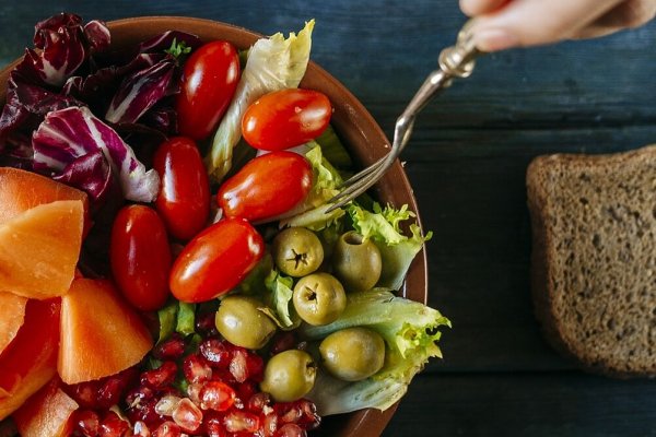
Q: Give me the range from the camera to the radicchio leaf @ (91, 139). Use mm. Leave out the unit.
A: 510
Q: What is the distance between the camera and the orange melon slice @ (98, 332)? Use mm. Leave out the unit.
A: 501
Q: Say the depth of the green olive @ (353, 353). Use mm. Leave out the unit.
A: 513
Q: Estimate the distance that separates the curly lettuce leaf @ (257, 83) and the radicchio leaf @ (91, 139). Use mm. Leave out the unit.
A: 74
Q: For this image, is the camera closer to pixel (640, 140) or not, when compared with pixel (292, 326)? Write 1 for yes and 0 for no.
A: 0
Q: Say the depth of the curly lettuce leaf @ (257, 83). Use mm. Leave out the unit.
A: 530
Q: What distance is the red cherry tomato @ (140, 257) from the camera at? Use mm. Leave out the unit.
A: 512
